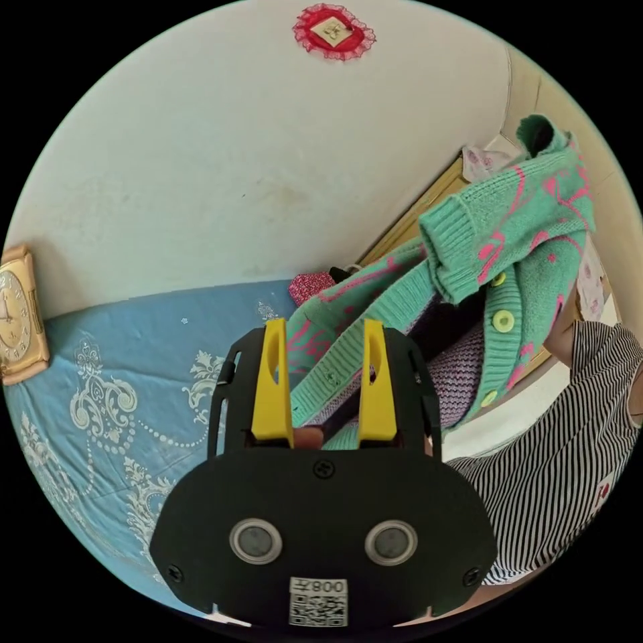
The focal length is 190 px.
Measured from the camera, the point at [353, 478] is 4.4 cm away.
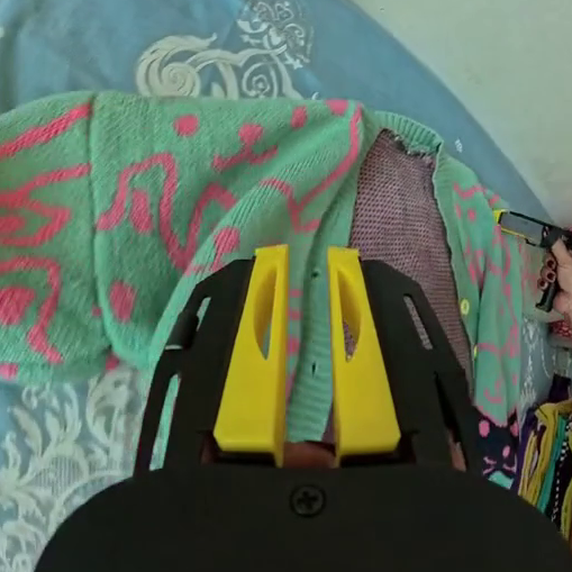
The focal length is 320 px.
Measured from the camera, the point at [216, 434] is 6.6 cm away.
